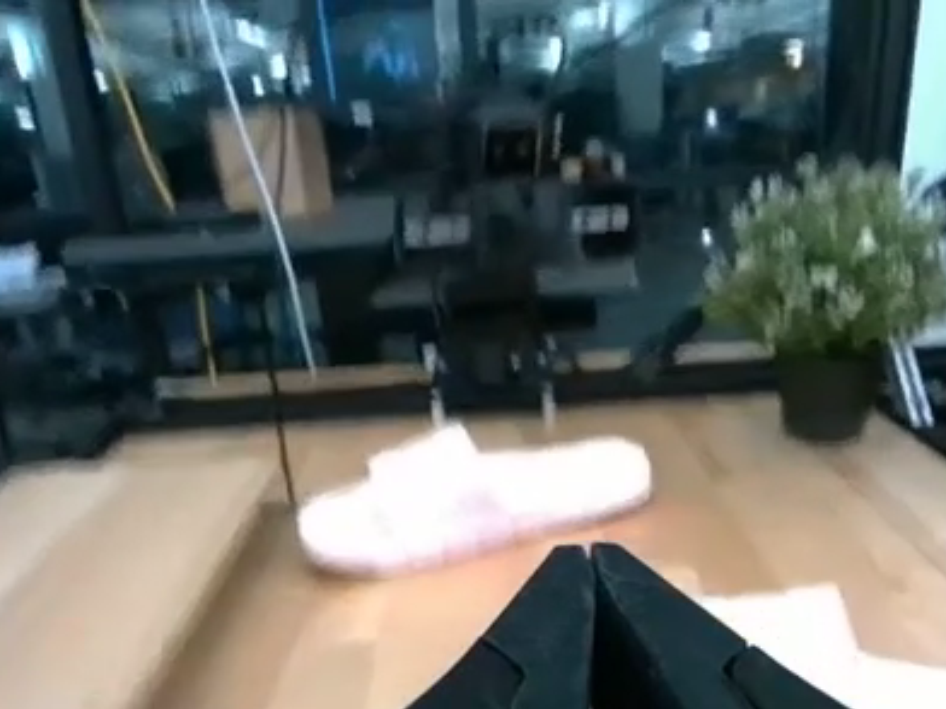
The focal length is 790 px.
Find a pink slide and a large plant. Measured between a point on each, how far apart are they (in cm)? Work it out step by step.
Pink slide: at (452, 502), depth ≈ 52.4 cm
Large plant: at (838, 273), depth ≈ 57.3 cm
Gap across the image ≈ 32.4 cm
Depth gap = 57.3 − 52.4 = 4.9 cm
Straight-line distance = √(gap across the image² + depth gap²) = √(32.4² + 4.9²) = 32.8 cm
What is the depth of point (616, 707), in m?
0.083
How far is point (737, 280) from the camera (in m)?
0.637
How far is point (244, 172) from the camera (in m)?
1.218
